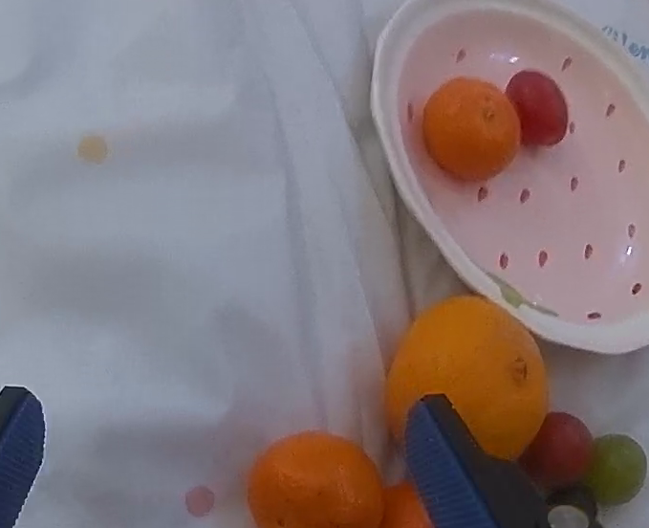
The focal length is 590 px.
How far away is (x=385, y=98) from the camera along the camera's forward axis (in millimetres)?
237

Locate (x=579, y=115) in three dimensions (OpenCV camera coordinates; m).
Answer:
(0.146, -0.080, 0.303)

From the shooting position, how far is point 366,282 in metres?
0.219

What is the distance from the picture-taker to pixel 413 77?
0.858ft

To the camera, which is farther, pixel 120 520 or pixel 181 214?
pixel 181 214

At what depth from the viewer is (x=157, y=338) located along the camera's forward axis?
0.597 ft

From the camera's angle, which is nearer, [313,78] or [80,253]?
[80,253]

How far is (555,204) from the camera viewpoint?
0.276 metres

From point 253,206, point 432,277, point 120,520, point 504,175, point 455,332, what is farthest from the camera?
point 504,175

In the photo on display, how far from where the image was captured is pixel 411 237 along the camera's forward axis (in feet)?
0.773

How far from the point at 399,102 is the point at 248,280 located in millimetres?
107

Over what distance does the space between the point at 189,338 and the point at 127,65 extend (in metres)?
0.107

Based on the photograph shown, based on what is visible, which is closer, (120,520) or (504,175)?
(120,520)

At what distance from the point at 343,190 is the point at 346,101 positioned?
4.4cm

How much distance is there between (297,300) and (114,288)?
63mm

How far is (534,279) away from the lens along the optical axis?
253 millimetres

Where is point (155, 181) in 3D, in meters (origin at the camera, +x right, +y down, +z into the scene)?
(-0.058, -0.029, 0.196)

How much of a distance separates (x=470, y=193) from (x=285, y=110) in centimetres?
9.1

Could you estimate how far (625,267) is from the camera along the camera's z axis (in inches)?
10.69

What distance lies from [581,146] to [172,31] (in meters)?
0.217

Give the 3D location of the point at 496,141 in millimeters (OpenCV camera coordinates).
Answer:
(74, -51, 240)

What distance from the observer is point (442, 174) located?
10.00 inches

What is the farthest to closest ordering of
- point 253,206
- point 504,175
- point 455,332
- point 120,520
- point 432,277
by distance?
point 504,175
point 432,277
point 253,206
point 455,332
point 120,520
